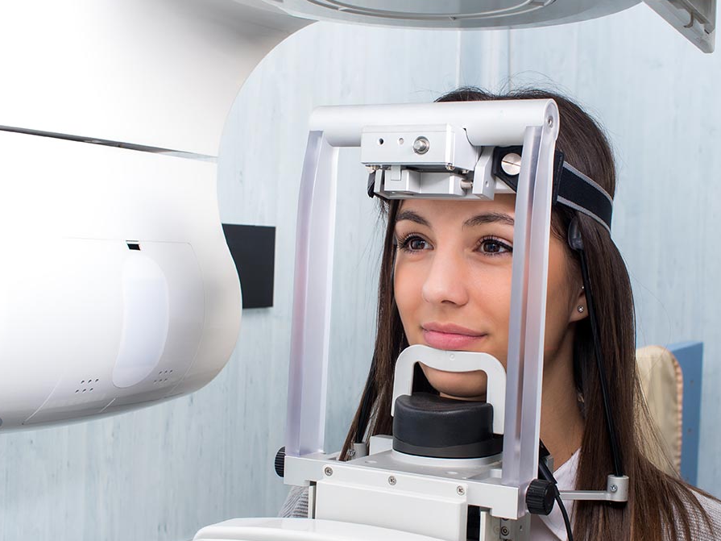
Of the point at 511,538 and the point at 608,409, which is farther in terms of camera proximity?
the point at 608,409

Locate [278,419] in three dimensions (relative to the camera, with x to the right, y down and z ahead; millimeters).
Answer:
(-199, 361, 2286)

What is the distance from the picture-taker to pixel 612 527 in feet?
3.69

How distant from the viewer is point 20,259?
76 cm

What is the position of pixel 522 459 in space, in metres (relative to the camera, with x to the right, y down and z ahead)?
(0.15, 0.17, 0.84)

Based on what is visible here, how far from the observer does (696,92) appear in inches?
114

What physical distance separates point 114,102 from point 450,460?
0.46 meters

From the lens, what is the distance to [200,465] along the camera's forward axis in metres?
2.06

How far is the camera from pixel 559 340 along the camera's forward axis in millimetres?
1284

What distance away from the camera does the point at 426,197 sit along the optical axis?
3.11ft

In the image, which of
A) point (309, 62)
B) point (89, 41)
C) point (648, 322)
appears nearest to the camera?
point (89, 41)

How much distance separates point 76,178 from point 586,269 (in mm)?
594

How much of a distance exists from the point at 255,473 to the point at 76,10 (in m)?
1.58

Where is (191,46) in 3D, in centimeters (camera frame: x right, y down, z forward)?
(-17, -22, 93)

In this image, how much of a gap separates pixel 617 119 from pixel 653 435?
70.7 inches

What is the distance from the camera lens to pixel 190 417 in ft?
6.58

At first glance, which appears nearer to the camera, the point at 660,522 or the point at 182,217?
the point at 182,217

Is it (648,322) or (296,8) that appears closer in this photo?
(296,8)

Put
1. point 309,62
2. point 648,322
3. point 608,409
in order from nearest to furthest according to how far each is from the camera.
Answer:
point 608,409
point 309,62
point 648,322

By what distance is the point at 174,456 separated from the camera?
1.98m

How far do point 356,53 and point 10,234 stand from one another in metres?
1.84

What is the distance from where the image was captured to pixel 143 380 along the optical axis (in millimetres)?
891

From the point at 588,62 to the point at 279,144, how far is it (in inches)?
52.9
